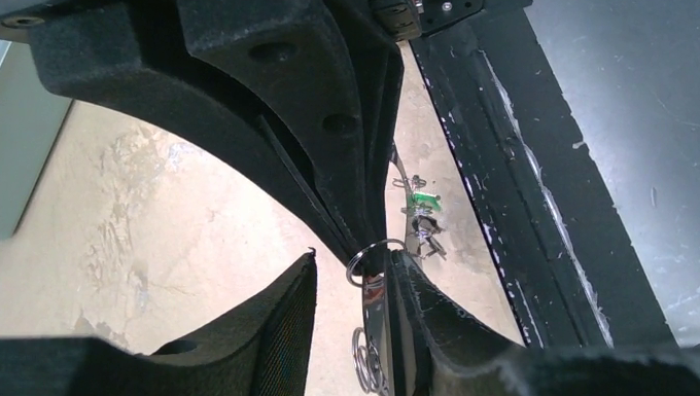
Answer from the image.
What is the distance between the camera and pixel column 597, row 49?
About 38.8 cm.

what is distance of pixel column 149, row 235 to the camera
It's 49.5 cm away.

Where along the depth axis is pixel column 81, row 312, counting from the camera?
I'd estimate 50.4 cm.

